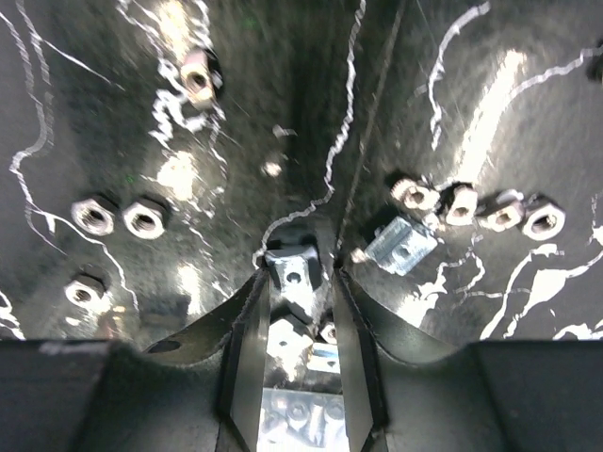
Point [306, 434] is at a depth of 19.8 centimetres.
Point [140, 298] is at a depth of 16.1 centimetres.
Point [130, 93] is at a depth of 11.0 centimetres.
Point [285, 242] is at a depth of 14.1 centimetres.
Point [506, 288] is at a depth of 15.3 centimetres.
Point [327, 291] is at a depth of 15.5 centimetres.
